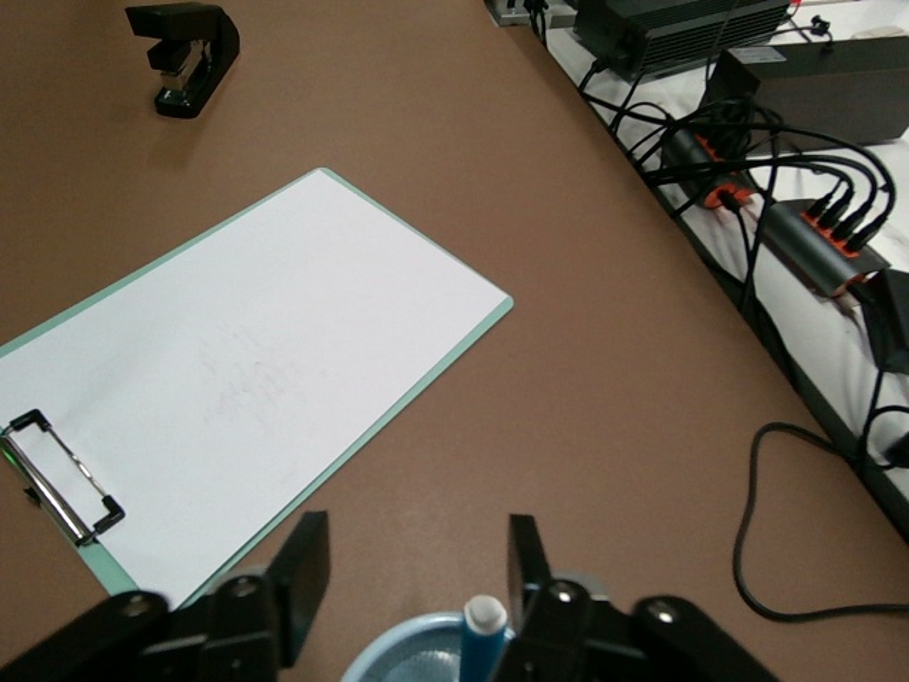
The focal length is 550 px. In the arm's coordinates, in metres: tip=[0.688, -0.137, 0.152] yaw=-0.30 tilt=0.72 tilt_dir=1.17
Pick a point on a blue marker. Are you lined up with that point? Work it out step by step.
Blue marker: pixel (480, 634)
Where the gripper would land if lowered straight down: (413, 621)
Gap right in the picture ≈ 0.021 m
Gap up in the picture ≈ -0.020 m
Picture right, in the arm's axes = (cos(yaw), sin(yaw)) = (cos(-0.30), sin(-0.30)) = (0.955, -0.296)
Picture up, in the arm's axes = (-sin(yaw), cos(yaw)) = (0.296, 0.955)
Move = gap right × picture right + gap up × picture up = 0.021 × (0.955, -0.296) + (-0.020) × (0.296, 0.955) = (0.014, -0.025) m
New position = tip + move = (0.688, -0.137) + (0.014, -0.025) = (0.702, -0.162) m
Distance to move = √(0.014² + (-0.025)²) = 0.029 m
Lined up (within 0.02 m)? 0.029 ≥ 0.02, so no
